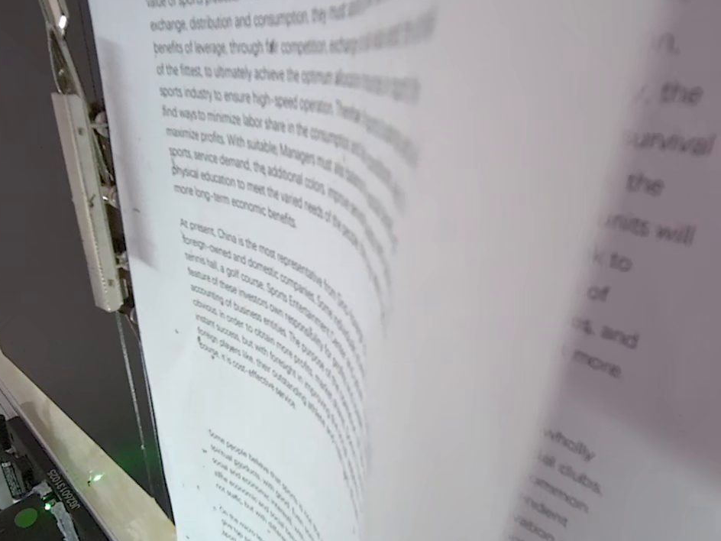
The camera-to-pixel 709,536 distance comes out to 8.9 cm.
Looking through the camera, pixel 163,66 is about 15.7 cm away.
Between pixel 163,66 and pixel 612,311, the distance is 13.7 cm.
